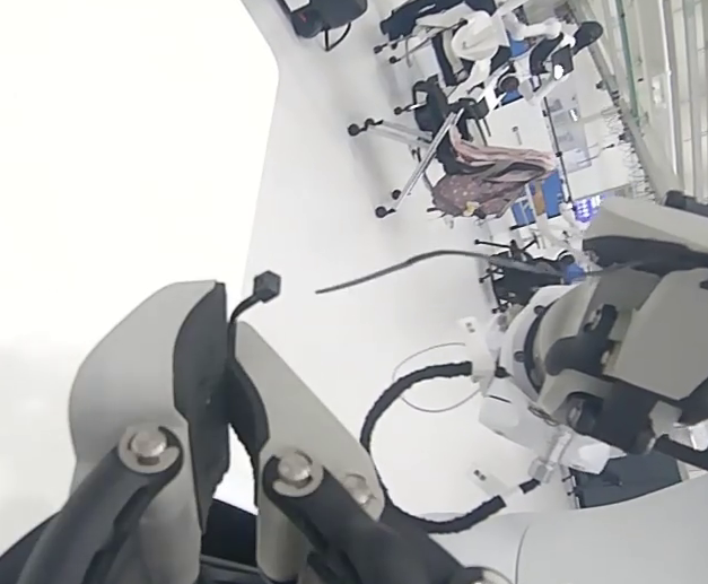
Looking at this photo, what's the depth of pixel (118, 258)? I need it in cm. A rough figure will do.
33

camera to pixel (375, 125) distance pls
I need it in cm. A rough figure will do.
326

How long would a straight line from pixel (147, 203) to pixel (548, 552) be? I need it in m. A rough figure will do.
0.43

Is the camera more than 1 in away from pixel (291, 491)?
yes

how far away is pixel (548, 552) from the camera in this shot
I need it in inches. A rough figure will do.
19

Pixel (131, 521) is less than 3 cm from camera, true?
no

